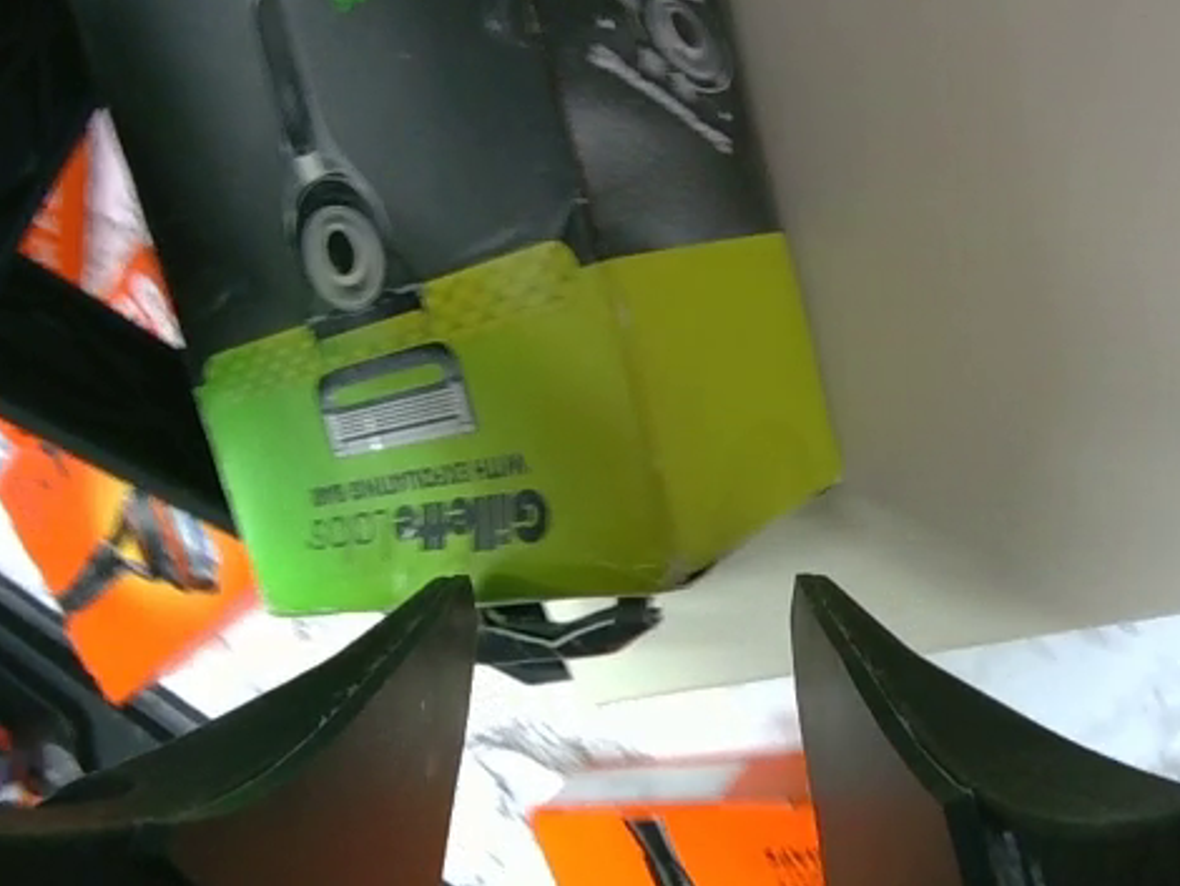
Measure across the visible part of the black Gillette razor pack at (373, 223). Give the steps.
Real size ≈ 10.2 cm
Edges: (167, 275), (749, 130)
Apparent size = √((749 − 167)² + (275 − 130)²) = 600 px
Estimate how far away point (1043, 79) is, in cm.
16.3
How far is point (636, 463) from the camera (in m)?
0.13
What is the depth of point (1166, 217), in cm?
15.9
